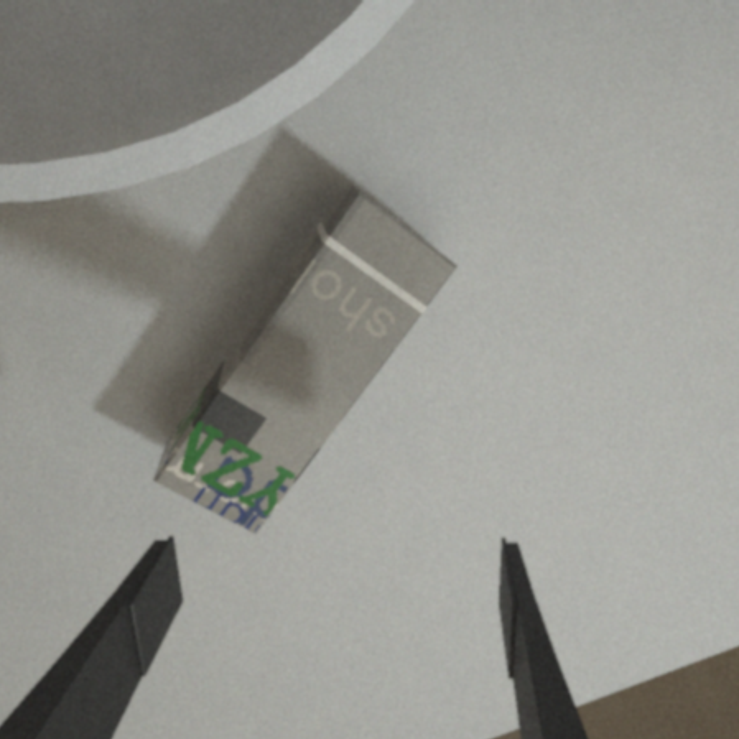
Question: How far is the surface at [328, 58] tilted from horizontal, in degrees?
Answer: 0 degrees

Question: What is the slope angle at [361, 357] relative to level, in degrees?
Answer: 0 degrees

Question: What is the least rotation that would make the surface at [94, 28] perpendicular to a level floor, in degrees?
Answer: 42 degrees

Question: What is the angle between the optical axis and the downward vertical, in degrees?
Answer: 20 degrees

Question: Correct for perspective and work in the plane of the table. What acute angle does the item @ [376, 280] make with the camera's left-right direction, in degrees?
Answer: 54 degrees

